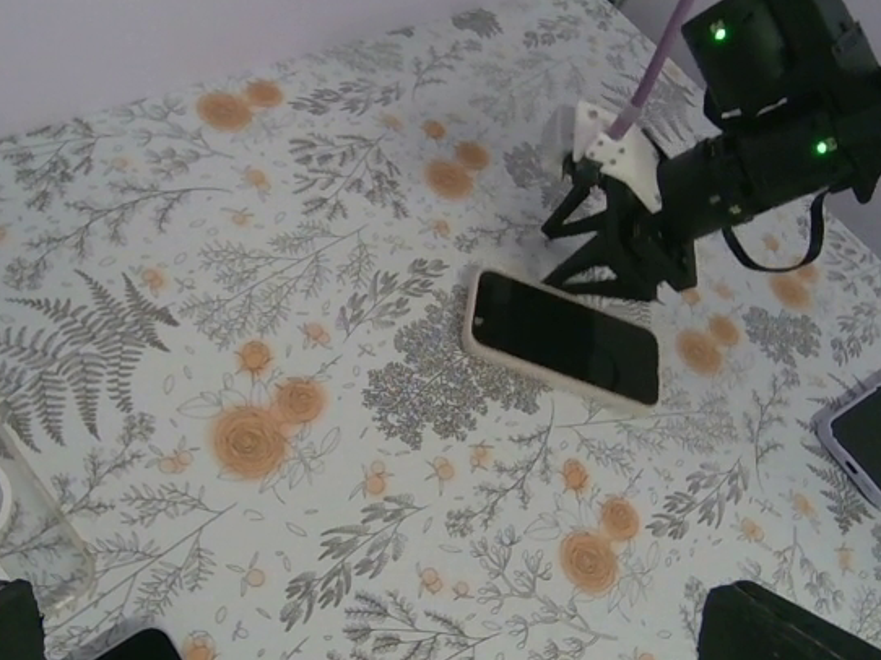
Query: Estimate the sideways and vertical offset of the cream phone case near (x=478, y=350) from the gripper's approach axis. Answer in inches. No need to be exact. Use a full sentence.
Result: In gripper coordinates, pointing the fingers straight at the cream phone case near (x=478, y=350) calls for a shift of 3 in right and 5 in down.
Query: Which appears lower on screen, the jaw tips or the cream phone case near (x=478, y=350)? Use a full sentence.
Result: The jaw tips are lower in the image.
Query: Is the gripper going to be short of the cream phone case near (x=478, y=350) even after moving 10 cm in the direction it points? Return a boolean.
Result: true
